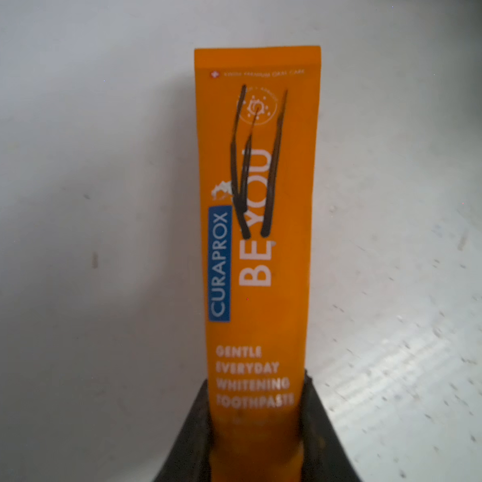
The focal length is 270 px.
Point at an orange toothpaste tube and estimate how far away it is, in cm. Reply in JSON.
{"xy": [256, 86], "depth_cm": 8.3}
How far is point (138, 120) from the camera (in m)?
0.146
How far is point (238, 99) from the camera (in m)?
0.083
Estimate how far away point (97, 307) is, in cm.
13.6
